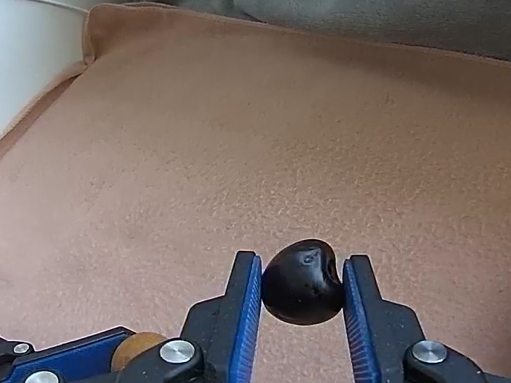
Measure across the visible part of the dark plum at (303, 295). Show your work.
Actual span ≈ 2.3 cm
Endpoints: (289, 245), (311, 325)
Span in pixels = sqrt((311 - 289)^2 + (325 - 245)^2) = 83 px
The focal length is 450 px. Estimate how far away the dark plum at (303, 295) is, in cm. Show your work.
Distance = focal length * actual span / span in pixels = 450 * 2.3 / 83 = 12.5 cm
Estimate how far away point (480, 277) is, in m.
0.185
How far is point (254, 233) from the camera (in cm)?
23.5
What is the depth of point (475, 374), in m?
0.072
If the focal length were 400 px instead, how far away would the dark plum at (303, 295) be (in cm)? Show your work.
Distance = focal length * actual span / span in pixels = 400 * 2.3 / 83 = 11.1 cm
